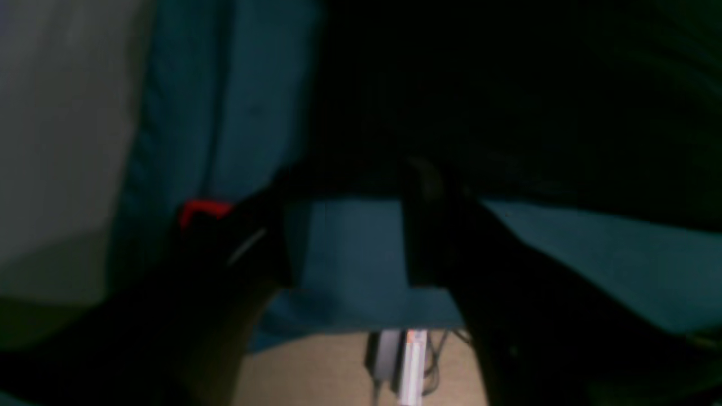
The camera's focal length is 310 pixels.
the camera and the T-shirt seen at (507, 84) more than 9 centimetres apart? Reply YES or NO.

YES.

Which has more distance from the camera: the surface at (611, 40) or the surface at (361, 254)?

The surface at (611, 40).

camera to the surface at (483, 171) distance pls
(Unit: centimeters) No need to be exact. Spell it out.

Seventeen centimetres.

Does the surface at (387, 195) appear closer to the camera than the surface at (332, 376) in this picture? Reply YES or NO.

YES.

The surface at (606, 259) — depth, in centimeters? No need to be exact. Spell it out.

Eighteen centimetres.

